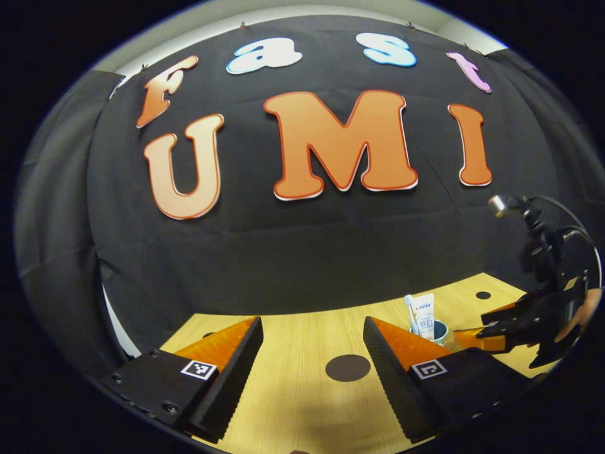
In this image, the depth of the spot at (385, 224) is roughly 0.53m.
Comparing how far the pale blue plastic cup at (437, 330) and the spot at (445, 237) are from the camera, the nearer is the pale blue plastic cup at (437, 330).
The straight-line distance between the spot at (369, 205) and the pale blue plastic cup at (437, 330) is 0.40m.
